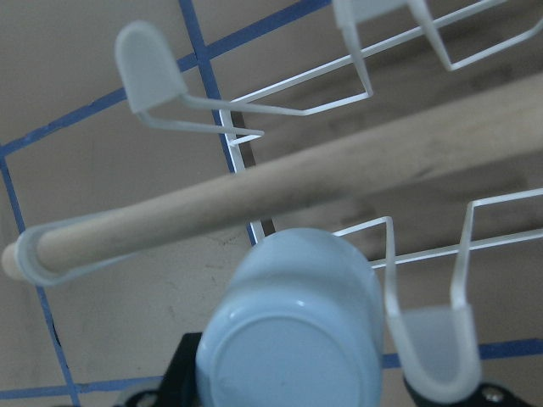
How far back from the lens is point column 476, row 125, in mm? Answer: 76mm from the camera.
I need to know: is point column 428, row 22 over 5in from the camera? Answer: Yes.
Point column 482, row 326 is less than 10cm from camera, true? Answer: No.
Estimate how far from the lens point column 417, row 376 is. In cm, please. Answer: It's roughly 11.2cm from the lens.
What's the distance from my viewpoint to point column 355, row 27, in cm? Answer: 23.9cm or so.
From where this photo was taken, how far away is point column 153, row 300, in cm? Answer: Looks like 32.9cm.
